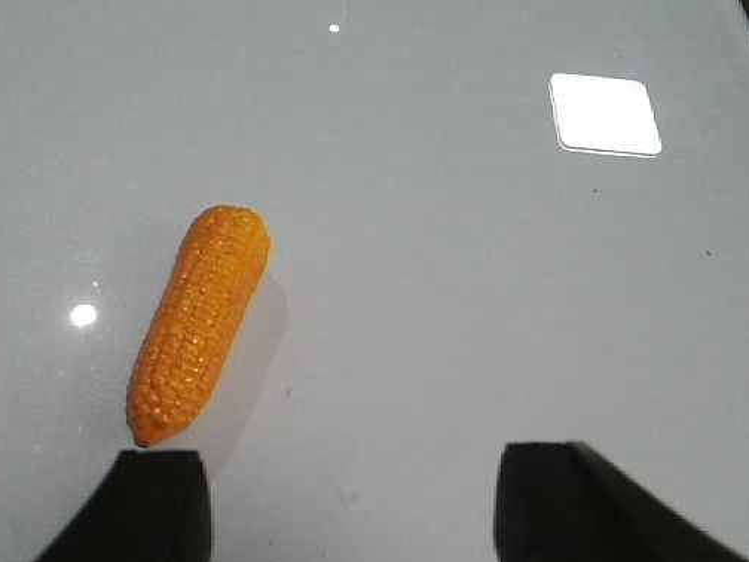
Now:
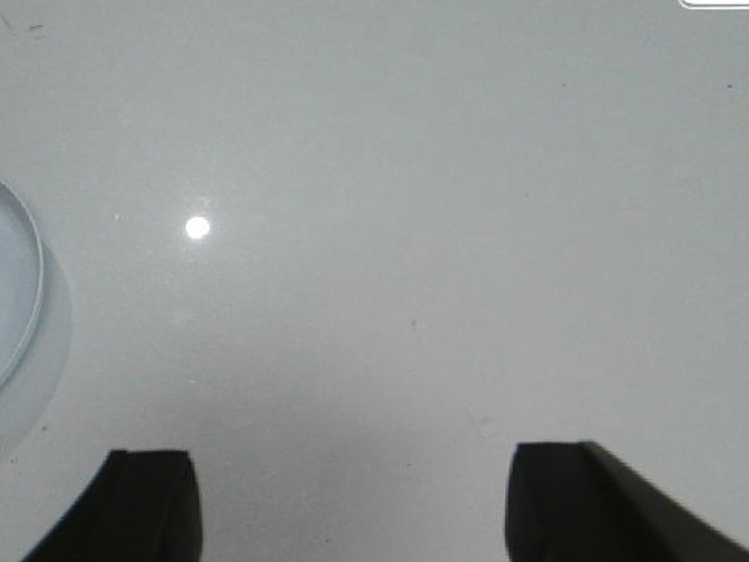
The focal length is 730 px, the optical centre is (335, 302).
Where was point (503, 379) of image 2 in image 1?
[374, 453]
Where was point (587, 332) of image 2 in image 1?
[459, 409]
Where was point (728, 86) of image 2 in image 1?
[593, 190]
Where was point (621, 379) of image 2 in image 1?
[491, 458]
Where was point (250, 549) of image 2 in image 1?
out of view
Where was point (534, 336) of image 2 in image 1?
[407, 410]
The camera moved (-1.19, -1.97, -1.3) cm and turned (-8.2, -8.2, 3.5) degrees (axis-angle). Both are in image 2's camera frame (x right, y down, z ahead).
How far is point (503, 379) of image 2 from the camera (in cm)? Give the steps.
Same point in image 1: (374, 453)
Lens distortion: small
Without the rotation = (374, 453) rotated by (8.2, 8.2, -3.5) degrees = (485, 342)
Shift in y = 342 − 379 = -37 px
Pixels from centre = 342 − 302 = 40 px
Depth = (focal length × move down − pixels from centre × move ahead) / shift = (730 × (-1.97) − 40 × (-1.3)) / (-37) = (-1438.1 − (-52)) / (-37) = -1386.1 / (-37) = 37.5 cm
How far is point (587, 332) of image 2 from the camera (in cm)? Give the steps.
Same point in image 1: (459, 409)
Lens distortion: small
Without the rotation = (459, 409) rotated by (8.2, 8.2, -3.5) degrees = (572, 294)
Shift in y = 294 − 332 = -38 px
Pixels from centre = 294 − 302 = -8 px
Depth = (focal length × move down − pixels from centre × move ahead) / shift = (730 × (-1.97) − (-8) × (-1.3)) / (-38) = (-1438.1 − 10.4) / (-38) = -1448.5 / (-38) = 38.1 cm
